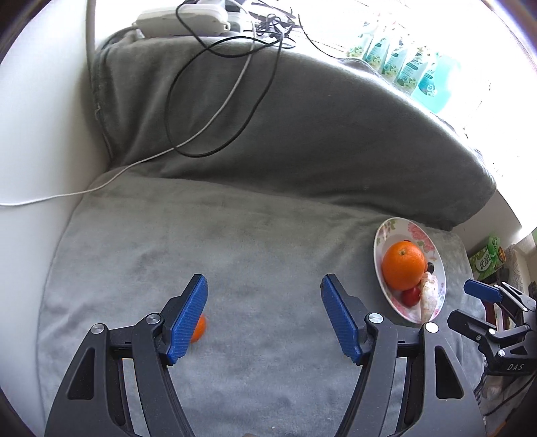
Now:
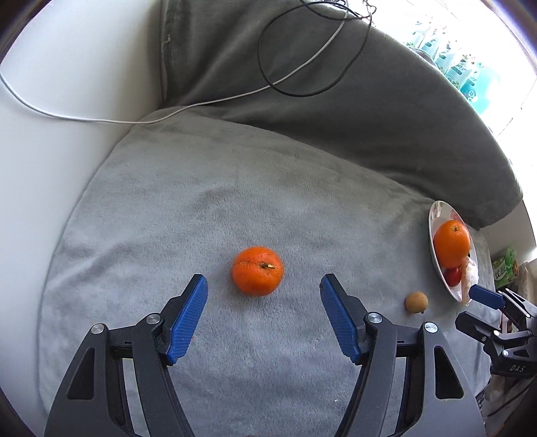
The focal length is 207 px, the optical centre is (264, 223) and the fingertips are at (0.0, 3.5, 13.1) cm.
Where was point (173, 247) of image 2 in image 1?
[122, 305]
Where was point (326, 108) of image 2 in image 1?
[249, 149]
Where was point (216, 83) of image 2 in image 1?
[148, 141]
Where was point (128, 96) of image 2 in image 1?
[75, 167]
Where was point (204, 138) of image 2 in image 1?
[141, 200]
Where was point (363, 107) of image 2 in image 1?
[287, 140]
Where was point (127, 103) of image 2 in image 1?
[76, 172]
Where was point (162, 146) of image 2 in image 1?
[107, 212]
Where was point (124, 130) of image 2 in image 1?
[77, 198]
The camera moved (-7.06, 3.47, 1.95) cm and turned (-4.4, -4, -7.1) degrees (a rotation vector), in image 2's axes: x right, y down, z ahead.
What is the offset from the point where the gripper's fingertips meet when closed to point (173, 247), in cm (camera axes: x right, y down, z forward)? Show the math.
Match in image 1: (122, 305)
Lens distortion: too large to triangulate
Estimated depth: about 16.9 cm
Right of the camera: about -8.0 cm
Down from the camera: about 2.1 cm
From the fingertips = (right, down, depth) - fingertips = (-8.0, 2.1, 16.9) - (0.0, 3.5, 13.1) = (-8.0, -1.4, 3.8) cm
Between the fingers? no
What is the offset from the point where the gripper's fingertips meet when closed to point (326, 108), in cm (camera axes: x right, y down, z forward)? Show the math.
Match in image 1: (249, 149)
Lens distortion: too large to triangulate
Estimated depth: about 24.1 cm
Right of the camera: about 8.4 cm
Down from the camera: about -15.6 cm
From the fingertips = (right, down, depth) - fingertips = (8.4, -15.6, 24.1) - (0.0, 3.5, 13.1) = (8.4, -19.1, 11.0) cm
Between the fingers? no
